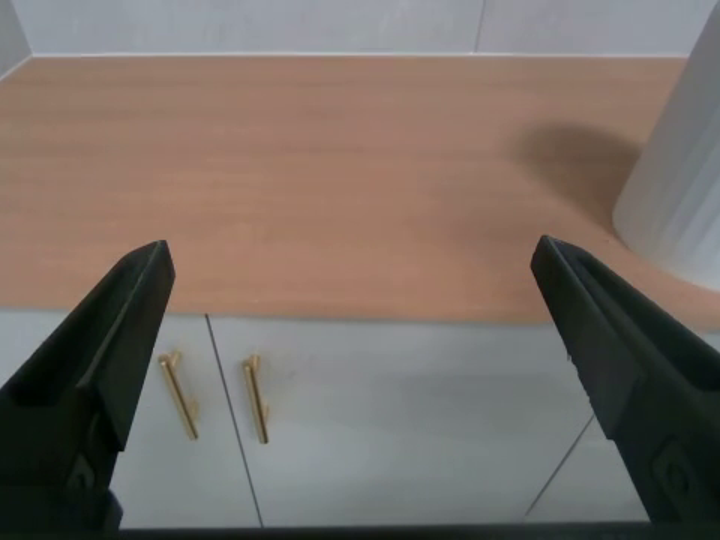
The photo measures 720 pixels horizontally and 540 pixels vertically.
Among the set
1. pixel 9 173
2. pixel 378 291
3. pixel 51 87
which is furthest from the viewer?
pixel 51 87

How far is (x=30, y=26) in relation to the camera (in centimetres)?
83.4

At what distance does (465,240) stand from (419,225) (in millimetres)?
49

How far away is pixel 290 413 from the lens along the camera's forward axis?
1.902ft

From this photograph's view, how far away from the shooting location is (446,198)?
0.550m

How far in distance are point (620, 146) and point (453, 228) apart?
0.308m

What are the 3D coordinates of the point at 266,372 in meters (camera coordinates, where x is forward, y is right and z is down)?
(0.517, -0.101, 0.109)

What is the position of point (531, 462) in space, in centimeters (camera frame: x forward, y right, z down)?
(66.9, 22.7, 25.7)

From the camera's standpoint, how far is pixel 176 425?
1.984 ft

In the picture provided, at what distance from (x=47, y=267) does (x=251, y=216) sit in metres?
0.201

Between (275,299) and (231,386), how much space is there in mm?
170

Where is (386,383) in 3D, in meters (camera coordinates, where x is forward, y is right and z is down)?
(0.529, 0.027, 0.121)

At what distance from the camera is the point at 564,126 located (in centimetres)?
70.5

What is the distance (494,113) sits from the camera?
73.5cm

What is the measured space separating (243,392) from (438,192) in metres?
0.314

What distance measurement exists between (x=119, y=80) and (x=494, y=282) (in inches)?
27.66

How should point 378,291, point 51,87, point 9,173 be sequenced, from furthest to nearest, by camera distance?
1. point 51,87
2. point 9,173
3. point 378,291

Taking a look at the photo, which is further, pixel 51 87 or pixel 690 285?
pixel 51 87

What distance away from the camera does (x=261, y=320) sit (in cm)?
45.0

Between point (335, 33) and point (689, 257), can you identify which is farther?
point (335, 33)

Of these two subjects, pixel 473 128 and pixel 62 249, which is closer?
pixel 62 249

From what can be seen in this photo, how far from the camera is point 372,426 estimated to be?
1.977 feet

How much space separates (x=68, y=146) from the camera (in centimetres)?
61.4
